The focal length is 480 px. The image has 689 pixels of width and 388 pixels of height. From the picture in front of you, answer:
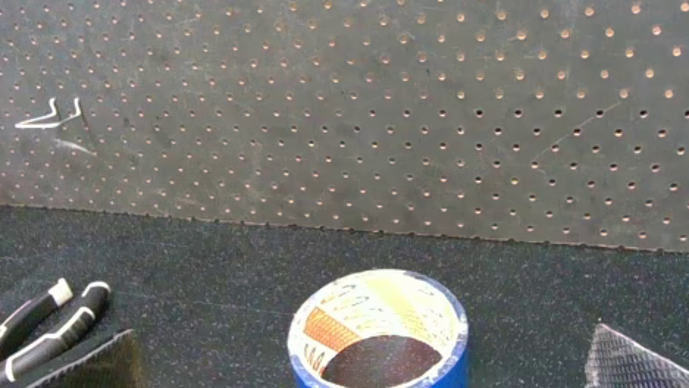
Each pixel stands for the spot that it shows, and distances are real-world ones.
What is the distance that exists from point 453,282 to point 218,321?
0.173 m

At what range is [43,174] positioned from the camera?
52.6cm

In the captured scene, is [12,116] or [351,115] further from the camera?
[12,116]

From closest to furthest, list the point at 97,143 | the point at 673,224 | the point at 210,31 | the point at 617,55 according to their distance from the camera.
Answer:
the point at 617,55 → the point at 673,224 → the point at 210,31 → the point at 97,143

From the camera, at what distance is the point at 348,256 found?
1.298ft

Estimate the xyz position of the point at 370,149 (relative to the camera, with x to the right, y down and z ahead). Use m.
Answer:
(0.022, -0.036, 0.386)

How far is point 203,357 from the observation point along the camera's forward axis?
0.324 metres

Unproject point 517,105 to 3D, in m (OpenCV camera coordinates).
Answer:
(0.122, -0.063, 0.331)

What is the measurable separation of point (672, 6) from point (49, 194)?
0.591 m

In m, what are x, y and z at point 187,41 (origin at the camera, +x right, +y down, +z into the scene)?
(-0.126, -0.123, 0.390)

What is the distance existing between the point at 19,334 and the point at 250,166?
0.685ft

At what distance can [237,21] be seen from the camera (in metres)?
0.368

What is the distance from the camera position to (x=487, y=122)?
13.57 inches

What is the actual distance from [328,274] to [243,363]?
0.318 ft

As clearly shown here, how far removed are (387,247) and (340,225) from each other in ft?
0.175

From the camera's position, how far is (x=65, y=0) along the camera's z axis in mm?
406

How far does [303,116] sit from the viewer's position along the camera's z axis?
39.2cm

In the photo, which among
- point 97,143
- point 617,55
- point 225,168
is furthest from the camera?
point 97,143

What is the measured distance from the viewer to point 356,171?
40.1cm

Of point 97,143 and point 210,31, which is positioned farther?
point 97,143

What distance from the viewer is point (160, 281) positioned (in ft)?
1.308

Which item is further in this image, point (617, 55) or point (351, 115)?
point (351, 115)

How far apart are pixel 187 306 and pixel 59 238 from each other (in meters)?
0.193
